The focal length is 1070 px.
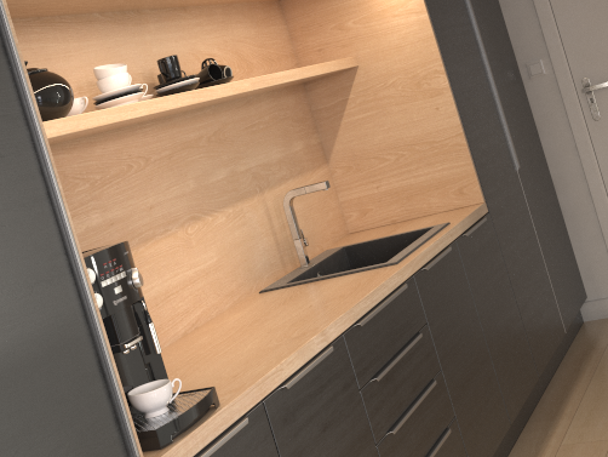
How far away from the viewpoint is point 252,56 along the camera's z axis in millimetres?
4133

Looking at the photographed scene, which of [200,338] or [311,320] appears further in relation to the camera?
[200,338]

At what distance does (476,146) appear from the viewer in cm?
441

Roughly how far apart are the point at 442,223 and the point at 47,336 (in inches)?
94.3

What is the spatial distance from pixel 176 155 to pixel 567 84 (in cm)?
253

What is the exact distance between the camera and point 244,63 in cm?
405

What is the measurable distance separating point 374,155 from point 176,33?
115 cm

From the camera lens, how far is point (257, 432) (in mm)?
2398

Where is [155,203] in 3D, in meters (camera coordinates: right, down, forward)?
(-0.46, -0.08, 3.31)

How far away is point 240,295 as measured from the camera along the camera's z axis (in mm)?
3655

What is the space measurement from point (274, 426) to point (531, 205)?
2.76 meters

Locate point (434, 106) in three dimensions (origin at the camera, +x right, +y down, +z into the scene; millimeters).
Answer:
(516, -489, 4317)

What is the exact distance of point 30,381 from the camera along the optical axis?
1.78 metres

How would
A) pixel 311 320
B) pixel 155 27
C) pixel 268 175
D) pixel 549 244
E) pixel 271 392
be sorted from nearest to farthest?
1. pixel 271 392
2. pixel 311 320
3. pixel 155 27
4. pixel 268 175
5. pixel 549 244

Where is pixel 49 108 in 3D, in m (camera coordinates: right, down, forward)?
(-0.62, -0.29, 2.57)

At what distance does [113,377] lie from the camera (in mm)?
1957

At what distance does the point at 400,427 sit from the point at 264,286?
911 mm

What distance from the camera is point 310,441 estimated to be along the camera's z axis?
2608 millimetres

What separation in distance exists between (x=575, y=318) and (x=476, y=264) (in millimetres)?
1536

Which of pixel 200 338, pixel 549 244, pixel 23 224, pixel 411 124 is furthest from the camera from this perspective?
pixel 549 244

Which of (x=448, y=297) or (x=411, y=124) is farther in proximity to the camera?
(x=411, y=124)

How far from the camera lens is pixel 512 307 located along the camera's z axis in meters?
4.33

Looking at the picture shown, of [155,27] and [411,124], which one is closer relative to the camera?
[155,27]
